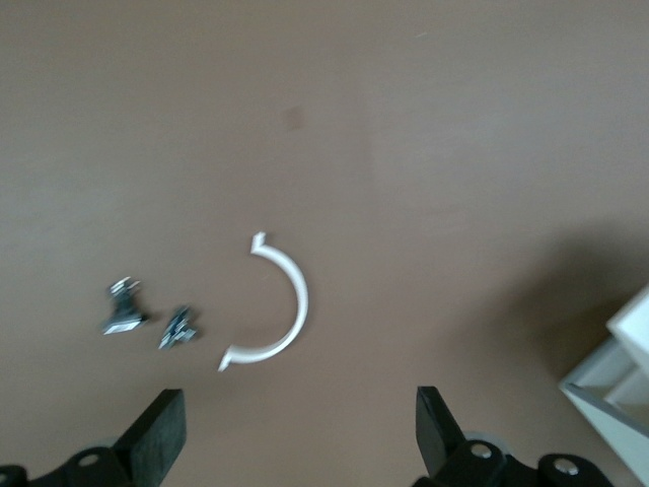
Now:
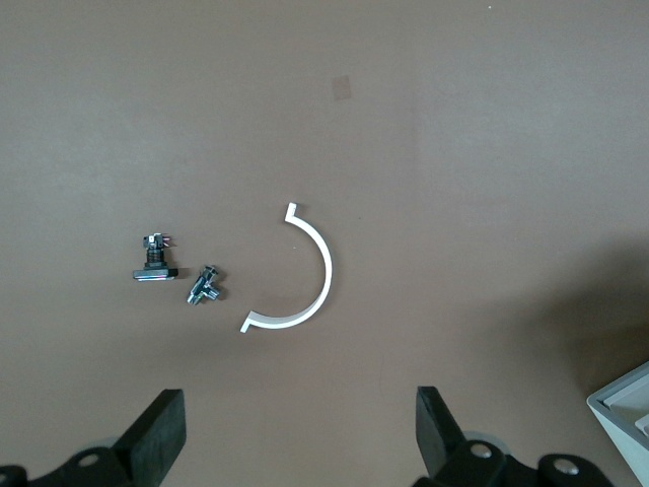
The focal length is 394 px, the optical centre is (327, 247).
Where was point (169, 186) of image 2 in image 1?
[131, 230]
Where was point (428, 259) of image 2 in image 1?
[396, 271]
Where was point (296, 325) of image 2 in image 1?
[277, 353]
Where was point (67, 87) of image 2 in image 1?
[10, 142]
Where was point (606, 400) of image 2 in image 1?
[577, 381]
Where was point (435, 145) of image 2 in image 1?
[388, 163]
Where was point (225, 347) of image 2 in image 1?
[206, 387]
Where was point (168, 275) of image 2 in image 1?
[139, 320]
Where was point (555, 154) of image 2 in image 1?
[497, 160]
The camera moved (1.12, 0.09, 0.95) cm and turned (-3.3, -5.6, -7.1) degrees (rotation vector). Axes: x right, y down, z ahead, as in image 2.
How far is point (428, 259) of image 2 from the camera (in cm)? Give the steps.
Same point in image 1: (396, 271)
Lens distortion: small
Corrected for the turn = (396, 271) rotated by (3.3, 5.6, 7.1) degrees = (434, 260)
Shift in x = 434 - 428 = 6 px, too small to triangulate
Depth ≈ 55.5 cm
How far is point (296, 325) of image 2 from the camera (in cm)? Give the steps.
Same point in image 1: (277, 353)
Lens distortion: small
Corrected for the turn = (277, 353) rotated by (3.3, 5.6, 7.1) degrees = (305, 324)
Shift in x = 305 - 296 = 9 px, too small to triangulate
Depth ≈ 57.3 cm
